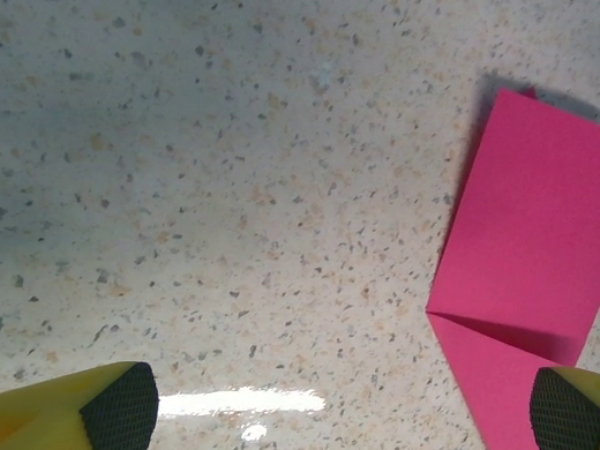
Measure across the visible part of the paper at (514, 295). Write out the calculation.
True size ≈ 14.2 cm
Edge pixels: (471, 411), (581, 118)
Size in pixels = √((581 - 471)² + (411 - 118)²) = 313 px
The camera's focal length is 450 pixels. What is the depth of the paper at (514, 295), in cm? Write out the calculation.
Distance = focal length · true size / size in pixels = 450 · 14.2 / 313 = 20.4 cm
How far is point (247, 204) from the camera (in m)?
0.145
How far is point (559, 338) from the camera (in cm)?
21.6
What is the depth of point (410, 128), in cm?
17.2
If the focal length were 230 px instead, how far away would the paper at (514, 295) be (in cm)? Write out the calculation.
Distance = focal length · true size / size in pixels = 230 · 14.2 / 313 = 10.4 cm
